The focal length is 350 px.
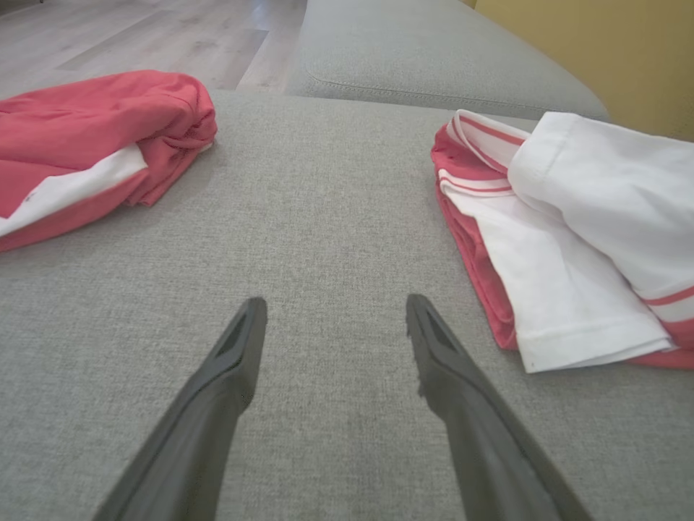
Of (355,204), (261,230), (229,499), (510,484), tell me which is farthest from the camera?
(355,204)

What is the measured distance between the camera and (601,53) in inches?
27.74

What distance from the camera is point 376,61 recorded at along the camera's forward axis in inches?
22.60

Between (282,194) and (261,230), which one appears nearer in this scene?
(261,230)

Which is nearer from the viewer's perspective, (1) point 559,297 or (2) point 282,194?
(1) point 559,297

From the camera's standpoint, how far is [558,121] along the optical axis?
189mm

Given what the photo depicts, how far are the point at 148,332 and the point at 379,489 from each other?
11.6cm

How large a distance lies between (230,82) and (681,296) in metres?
1.57

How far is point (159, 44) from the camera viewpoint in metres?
1.67

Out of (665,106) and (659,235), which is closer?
(659,235)

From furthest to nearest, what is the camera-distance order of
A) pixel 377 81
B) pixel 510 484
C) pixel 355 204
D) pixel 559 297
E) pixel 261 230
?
pixel 377 81 → pixel 355 204 → pixel 261 230 → pixel 559 297 → pixel 510 484

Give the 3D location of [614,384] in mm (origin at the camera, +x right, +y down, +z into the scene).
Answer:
(122, 57, 160)

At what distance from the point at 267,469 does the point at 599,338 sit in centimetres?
15.2

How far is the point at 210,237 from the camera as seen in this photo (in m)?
0.20

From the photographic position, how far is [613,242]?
0.564 ft

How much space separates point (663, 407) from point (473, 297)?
0.313 ft

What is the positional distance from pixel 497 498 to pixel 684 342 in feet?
0.56

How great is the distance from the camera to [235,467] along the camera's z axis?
0.12 metres

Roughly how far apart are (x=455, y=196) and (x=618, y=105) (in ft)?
2.19

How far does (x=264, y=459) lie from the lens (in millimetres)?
126

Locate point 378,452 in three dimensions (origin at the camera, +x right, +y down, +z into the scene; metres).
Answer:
(0.012, 0.073, 0.132)

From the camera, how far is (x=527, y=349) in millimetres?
154

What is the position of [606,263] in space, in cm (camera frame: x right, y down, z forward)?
(14.1, 0.2, 19.4)
